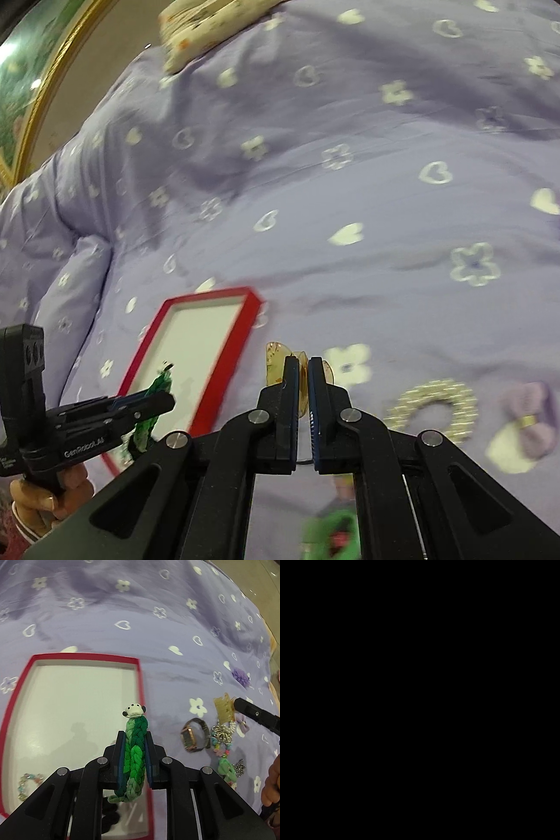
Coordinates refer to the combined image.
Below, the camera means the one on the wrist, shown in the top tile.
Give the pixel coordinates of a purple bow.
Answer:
[531, 420]

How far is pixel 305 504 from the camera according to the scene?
0.139 metres

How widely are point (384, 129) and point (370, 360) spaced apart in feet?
1.049

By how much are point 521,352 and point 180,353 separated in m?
0.387

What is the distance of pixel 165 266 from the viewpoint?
515 millimetres

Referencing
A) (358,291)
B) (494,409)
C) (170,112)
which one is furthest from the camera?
(170,112)

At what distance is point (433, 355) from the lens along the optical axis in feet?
0.535

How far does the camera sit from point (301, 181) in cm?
38.6

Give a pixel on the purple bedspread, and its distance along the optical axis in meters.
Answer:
(338, 129), 0.352 meters

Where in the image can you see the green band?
(159, 383)

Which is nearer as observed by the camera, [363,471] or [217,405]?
[363,471]

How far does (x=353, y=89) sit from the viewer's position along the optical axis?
0.314 m

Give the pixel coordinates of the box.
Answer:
[234, 345]

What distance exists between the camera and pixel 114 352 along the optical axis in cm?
45.6

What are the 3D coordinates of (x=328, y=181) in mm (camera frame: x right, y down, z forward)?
(67, -140, 354)

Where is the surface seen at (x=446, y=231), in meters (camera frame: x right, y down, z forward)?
(0.161, -0.051, 0.220)

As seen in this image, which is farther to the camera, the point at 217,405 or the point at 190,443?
the point at 217,405

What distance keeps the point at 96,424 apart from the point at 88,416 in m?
0.071

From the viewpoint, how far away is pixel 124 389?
0.340 m

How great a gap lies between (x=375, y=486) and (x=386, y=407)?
13.6cm

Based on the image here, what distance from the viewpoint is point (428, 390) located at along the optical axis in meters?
0.144
